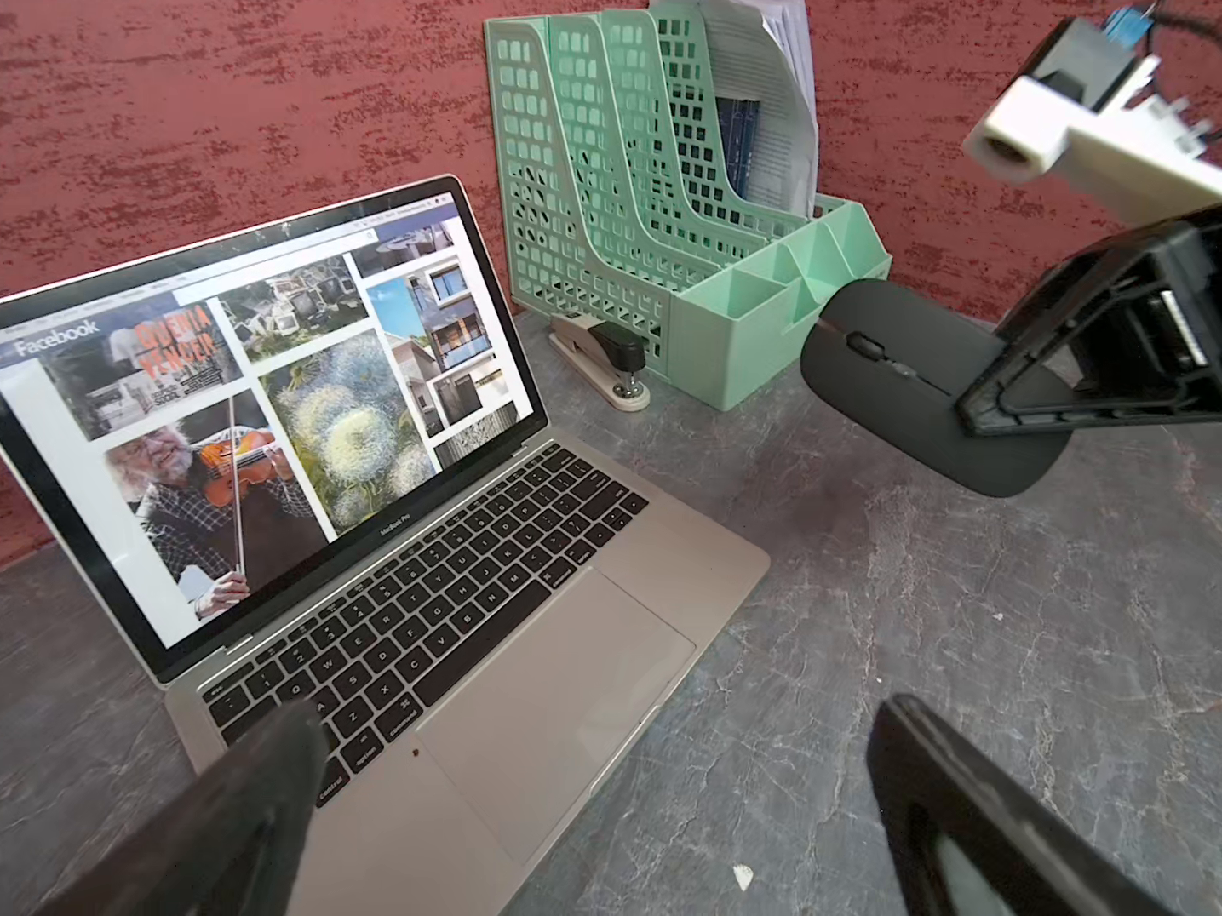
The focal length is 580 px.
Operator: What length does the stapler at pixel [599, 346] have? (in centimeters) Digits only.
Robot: 11.4
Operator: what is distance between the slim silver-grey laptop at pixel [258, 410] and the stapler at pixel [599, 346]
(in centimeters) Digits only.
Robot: 28.8
